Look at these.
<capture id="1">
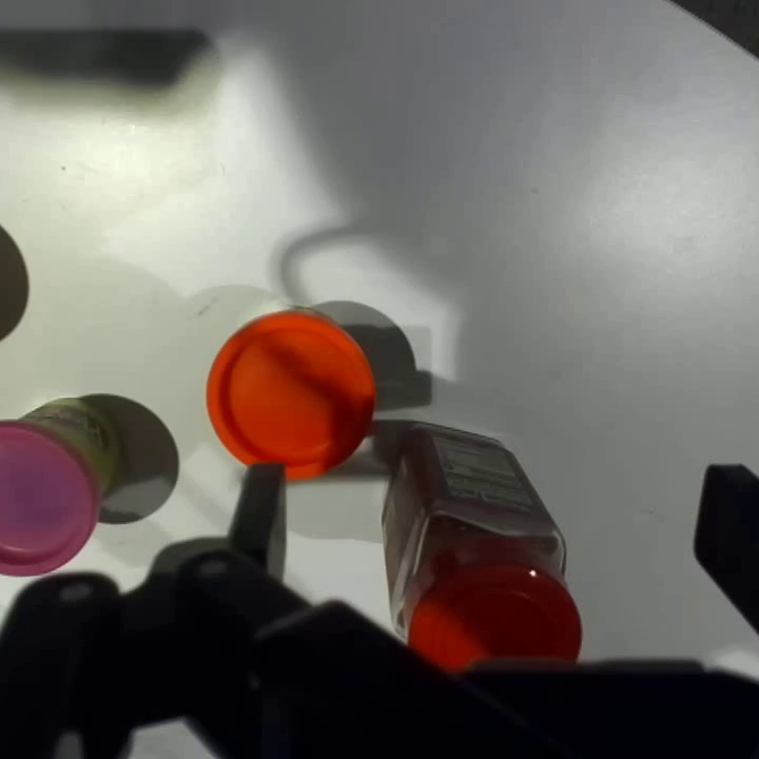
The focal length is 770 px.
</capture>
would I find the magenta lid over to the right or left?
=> left
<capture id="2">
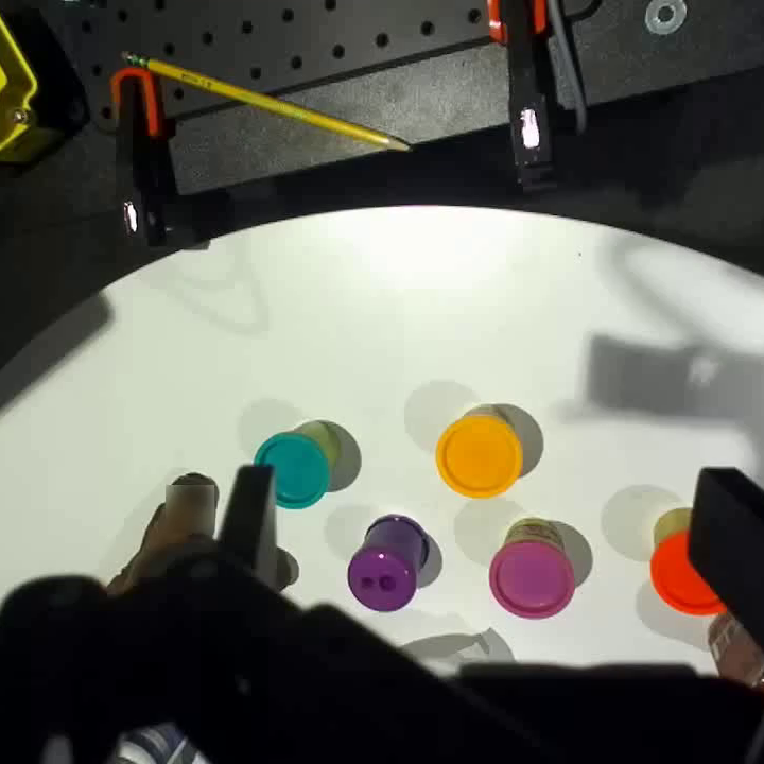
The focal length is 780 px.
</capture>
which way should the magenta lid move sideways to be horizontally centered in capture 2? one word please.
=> left
